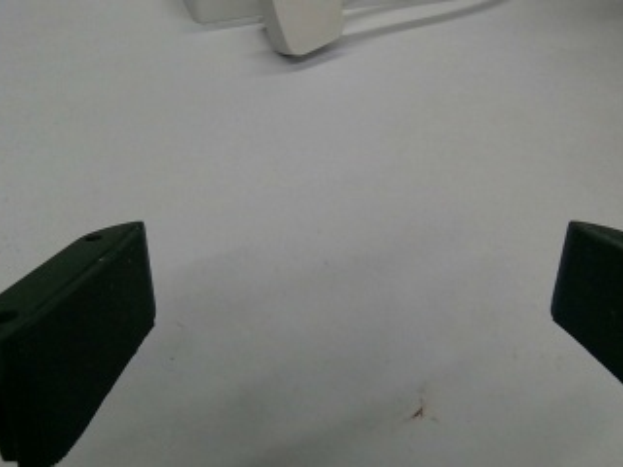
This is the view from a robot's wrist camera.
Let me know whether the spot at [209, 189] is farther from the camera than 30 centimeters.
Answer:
no
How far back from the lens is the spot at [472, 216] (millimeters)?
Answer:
169 millimeters
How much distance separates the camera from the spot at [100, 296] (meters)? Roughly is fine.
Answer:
0.07 meters
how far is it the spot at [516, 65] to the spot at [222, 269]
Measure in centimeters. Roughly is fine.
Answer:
20 centimeters
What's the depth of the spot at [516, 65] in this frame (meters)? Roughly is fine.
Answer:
0.23 meters
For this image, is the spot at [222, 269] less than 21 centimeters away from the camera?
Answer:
yes
